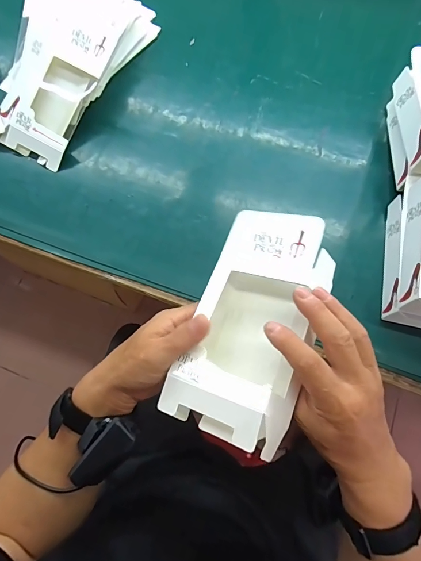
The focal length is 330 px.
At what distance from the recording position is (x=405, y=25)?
591 millimetres

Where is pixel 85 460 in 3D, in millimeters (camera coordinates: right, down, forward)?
(-114, 164, 299)

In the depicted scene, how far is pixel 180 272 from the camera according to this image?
440 millimetres

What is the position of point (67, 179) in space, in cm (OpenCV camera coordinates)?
(-21.4, -15.2, 49.4)

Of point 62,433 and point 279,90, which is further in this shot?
point 279,90

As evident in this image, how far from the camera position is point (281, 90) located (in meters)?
0.547

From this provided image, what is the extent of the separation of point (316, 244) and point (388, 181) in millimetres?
253

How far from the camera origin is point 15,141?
504 mm

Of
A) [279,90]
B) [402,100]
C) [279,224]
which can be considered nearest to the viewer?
[279,224]

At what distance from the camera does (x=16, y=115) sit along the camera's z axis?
0.497 m

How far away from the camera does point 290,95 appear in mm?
542

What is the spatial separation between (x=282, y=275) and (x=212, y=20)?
0.577 metres

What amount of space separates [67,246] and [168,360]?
0.814 feet

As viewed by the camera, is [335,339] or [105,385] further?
[105,385]

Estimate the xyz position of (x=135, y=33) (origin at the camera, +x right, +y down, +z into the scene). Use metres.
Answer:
(-0.132, -0.434, 0.577)

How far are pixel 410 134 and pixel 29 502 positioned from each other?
1.980 feet

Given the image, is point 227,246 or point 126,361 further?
point 227,246

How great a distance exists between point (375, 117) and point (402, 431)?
3.299 feet

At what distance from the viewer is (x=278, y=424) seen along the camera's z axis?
273 mm

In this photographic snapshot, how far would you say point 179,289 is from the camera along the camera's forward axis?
1.428 ft

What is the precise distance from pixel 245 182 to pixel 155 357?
299 millimetres

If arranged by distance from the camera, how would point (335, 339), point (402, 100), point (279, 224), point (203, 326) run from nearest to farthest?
point (335, 339) → point (203, 326) → point (279, 224) → point (402, 100)

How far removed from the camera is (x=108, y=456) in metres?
0.298
